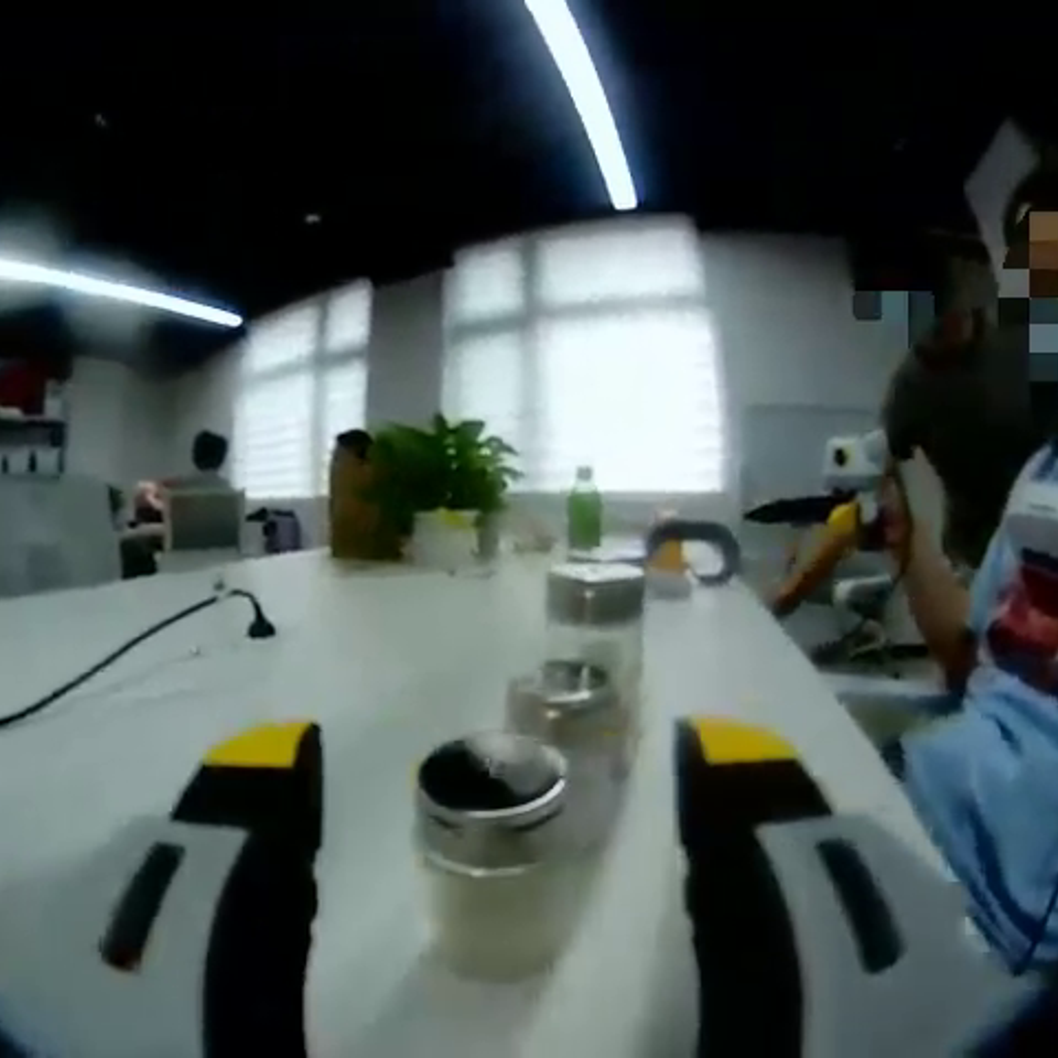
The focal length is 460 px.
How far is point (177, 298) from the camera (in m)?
2.62
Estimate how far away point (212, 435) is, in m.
2.17
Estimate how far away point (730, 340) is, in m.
2.27
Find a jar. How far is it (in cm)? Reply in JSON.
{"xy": [492, 792], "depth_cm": 10.3}
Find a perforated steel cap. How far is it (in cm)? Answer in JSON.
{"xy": [589, 594], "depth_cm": 23.0}
